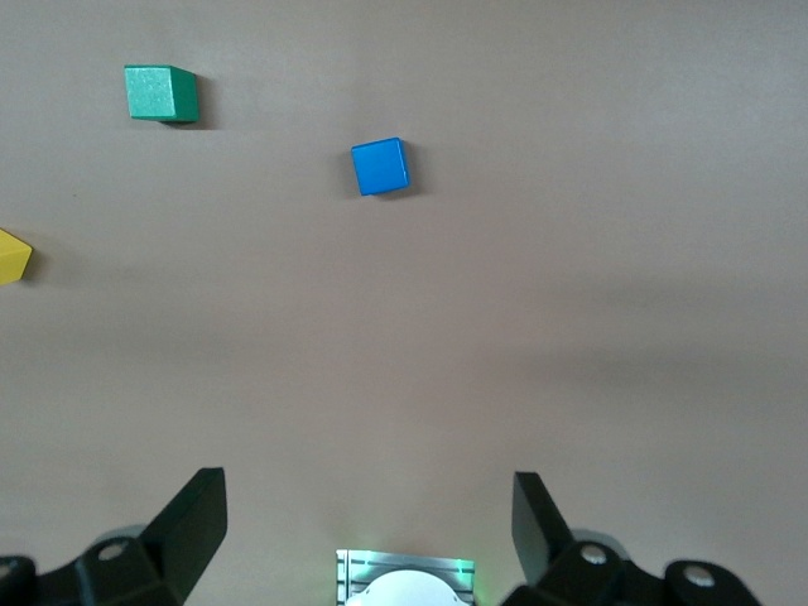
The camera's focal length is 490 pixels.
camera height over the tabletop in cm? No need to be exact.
The lens's height over the tabletop is 55 centimeters.
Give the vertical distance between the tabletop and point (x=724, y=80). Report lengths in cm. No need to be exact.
Relative to the tabletop, the height of point (x=724, y=80) is 0 centimeters.
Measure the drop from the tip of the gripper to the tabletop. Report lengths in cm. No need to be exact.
To bring its tips level with the tabletop, the hand must descend 42 centimeters.
